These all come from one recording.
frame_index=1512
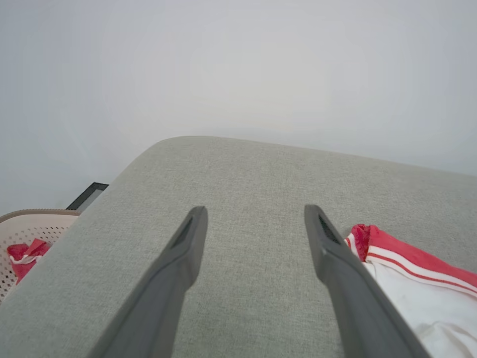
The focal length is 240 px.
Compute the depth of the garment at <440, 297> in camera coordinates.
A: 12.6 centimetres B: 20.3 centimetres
B
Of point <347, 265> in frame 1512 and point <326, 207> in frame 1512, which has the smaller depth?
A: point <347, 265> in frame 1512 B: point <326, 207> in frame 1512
A
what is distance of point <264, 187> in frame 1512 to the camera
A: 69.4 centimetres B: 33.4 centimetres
B
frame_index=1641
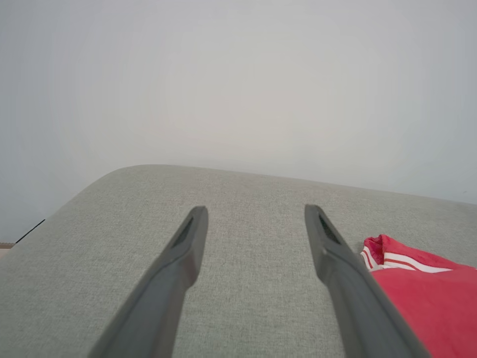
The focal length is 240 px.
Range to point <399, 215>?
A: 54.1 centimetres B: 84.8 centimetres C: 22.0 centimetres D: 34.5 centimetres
D
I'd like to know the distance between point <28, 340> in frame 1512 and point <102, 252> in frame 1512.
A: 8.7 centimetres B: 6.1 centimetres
A
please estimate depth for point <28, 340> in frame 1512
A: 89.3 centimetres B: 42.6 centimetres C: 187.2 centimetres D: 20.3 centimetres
D
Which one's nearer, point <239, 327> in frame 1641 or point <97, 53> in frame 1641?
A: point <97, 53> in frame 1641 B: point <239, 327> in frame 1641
B
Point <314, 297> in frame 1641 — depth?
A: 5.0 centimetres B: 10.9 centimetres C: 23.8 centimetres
C
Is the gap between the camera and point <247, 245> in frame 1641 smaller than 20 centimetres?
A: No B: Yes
A
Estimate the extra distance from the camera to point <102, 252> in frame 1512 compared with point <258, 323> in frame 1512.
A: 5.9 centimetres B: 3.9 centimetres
A
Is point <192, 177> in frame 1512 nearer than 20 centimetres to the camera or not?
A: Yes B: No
B
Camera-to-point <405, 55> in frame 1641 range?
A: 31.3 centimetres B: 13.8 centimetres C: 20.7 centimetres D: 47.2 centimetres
D
